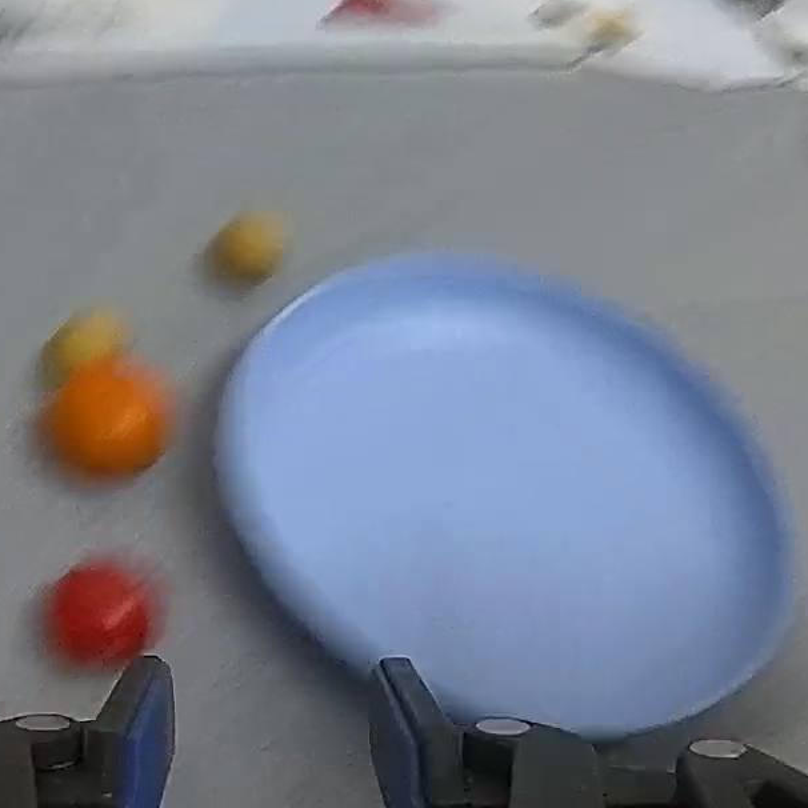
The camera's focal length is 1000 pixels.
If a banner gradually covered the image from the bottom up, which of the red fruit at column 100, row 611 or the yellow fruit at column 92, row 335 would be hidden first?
the red fruit
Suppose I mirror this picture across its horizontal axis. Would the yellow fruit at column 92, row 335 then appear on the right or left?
left
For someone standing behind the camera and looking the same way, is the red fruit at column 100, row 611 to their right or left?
left
